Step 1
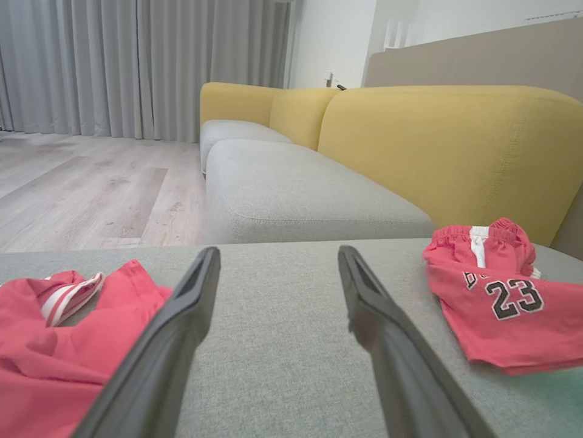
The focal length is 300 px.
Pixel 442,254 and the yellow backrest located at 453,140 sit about 56 centimetres from each other.
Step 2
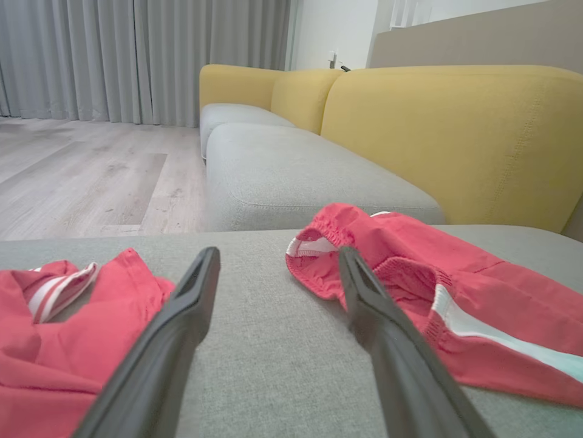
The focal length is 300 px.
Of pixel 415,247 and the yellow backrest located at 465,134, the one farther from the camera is the yellow backrest located at 465,134.
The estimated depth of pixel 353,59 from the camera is 188 centimetres.
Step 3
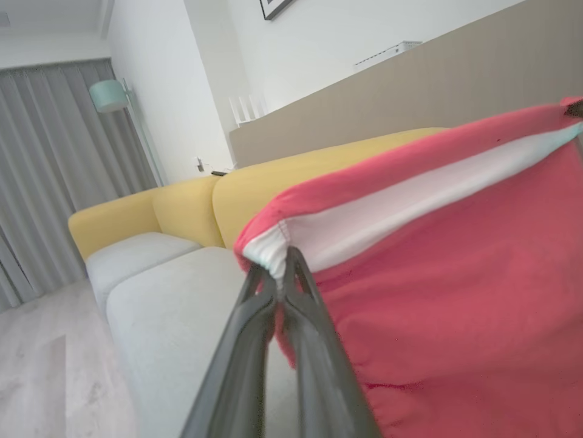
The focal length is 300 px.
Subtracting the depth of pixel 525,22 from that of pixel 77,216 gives 164 centimetres.
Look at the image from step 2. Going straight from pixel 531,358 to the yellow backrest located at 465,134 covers 70 centimetres.
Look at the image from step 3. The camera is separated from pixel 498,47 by 68 centimetres.
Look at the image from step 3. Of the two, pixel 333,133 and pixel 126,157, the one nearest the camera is pixel 333,133.
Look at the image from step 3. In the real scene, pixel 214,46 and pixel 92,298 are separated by 193 centimetres, point to point.
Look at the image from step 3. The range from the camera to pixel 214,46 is 165 centimetres.
